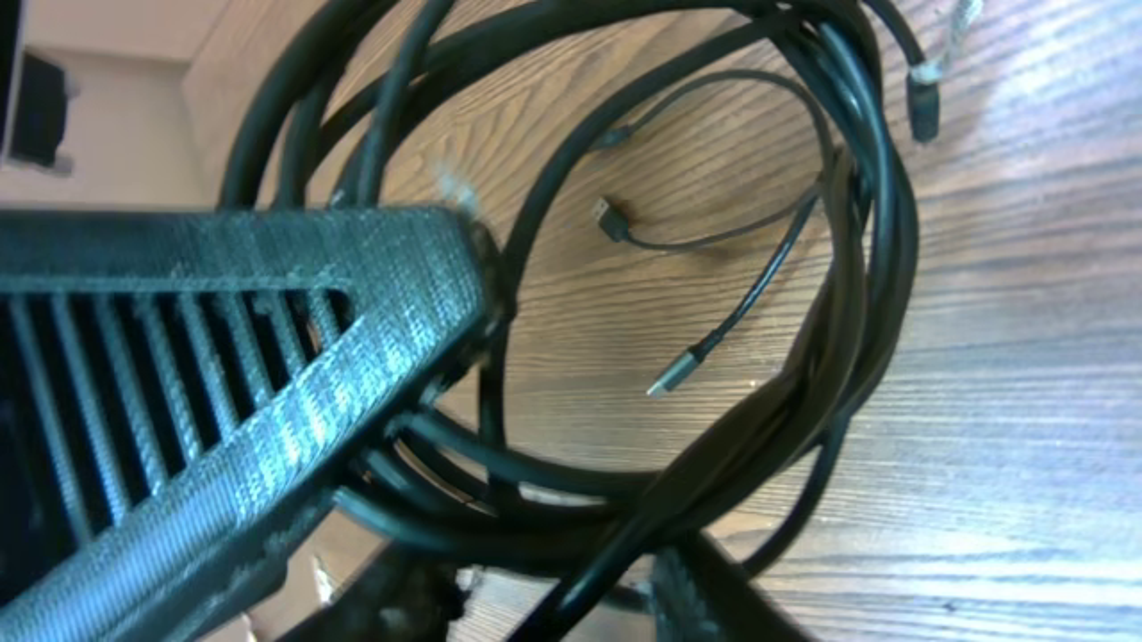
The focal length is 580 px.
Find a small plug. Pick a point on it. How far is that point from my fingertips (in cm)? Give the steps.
Where the fingertips would meet: pixel (564, 530), depth ≈ 9.5 cm
Small plug: pixel (612, 222), depth ≈ 34.9 cm
Ahead = object depth - fingertip depth = 34.9 - 9.5 = 25.4 cm
Right of the fingertips ≈ 2.8 cm
Down from the fingertips ≈ -9.3 cm
Total distance = √(ahead² + right² + down²) = √(25.4² + 2.8² + (-9.3)²) = 27.2 cm
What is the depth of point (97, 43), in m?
0.644
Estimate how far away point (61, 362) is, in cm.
6.7
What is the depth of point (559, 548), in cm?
8.6
